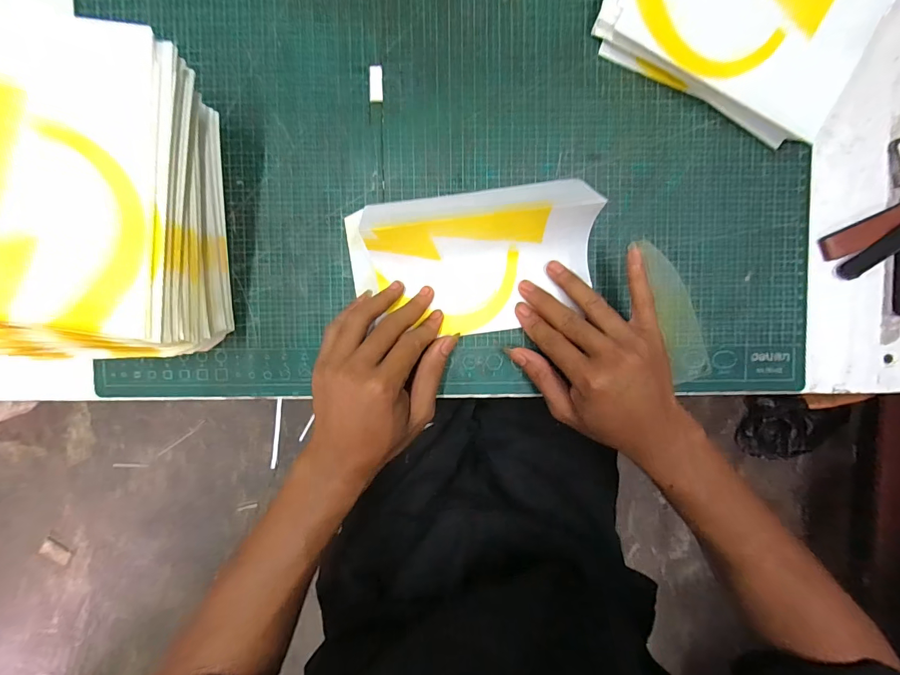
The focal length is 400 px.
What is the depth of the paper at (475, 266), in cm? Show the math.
Endpoints: (347, 238), (606, 204)
Actual size ≈ 20.6 cm
Size in pixels = √((606 − 347)² + (238 − 204)²) = 261 px
Depth = focal length × actual size ÷ size in pixels = 400 × 20.6 ÷ 261 = 31.6 cm
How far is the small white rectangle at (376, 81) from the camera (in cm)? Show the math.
Endpoints: (375, 64), (376, 103)
Actual size ≈ 3.2 cm
Size in pixels = √((376 − 375)² + (103 − 64)²) = 39 px
Depth = focal length × actual size ÷ size in pixels = 400 × 3.2 ÷ 39 = 32.8 cm
